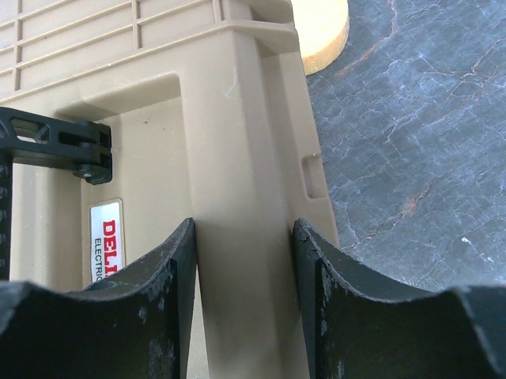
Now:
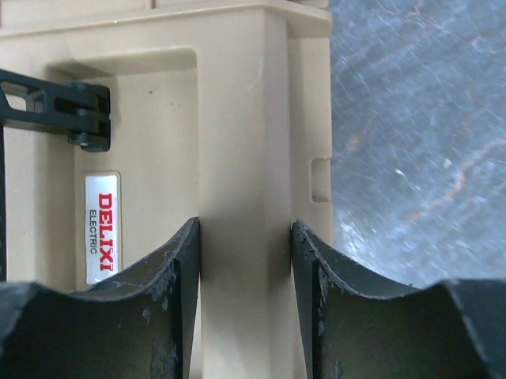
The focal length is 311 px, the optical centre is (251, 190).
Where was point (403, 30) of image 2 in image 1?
[459, 90]
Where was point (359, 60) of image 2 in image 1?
[412, 121]
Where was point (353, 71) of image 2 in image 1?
[405, 132]
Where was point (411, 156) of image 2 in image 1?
[479, 223]
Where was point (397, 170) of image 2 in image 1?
[462, 239]
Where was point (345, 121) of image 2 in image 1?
[399, 184]
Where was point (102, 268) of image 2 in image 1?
hidden
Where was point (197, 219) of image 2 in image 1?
moved
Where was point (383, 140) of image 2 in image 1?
[443, 205]
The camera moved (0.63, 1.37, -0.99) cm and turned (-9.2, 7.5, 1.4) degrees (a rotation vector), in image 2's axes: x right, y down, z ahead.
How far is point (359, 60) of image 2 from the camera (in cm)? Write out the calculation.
In image 1: (412, 121)
Lens distortion: small
Corrected for the turn = (412, 121) rotated by (9.2, -7.5, -1.4) degrees = (368, 68)
Shift in x = 368 - 359 = 9 px, too small to triangulate
Depth ≈ 33.6 cm
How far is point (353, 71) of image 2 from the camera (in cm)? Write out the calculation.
In image 1: (405, 132)
Lens distortion: small
Corrected for the turn = (405, 132) rotated by (9.2, -7.5, -1.4) degrees = (361, 80)
Shift in y = 80 - 71 = 9 px, too small to triangulate
Depth ≈ 33.7 cm
